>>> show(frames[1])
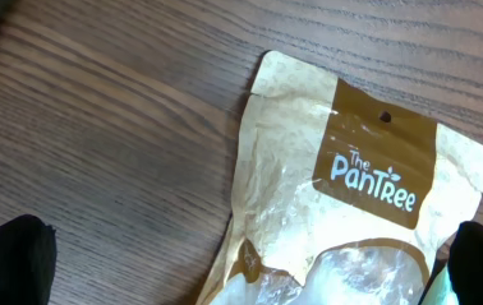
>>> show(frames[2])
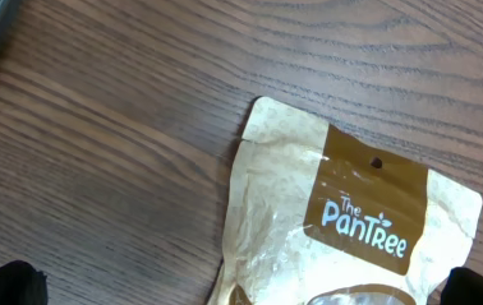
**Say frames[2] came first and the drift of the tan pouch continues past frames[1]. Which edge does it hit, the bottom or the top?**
The top

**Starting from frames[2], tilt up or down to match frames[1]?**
Down

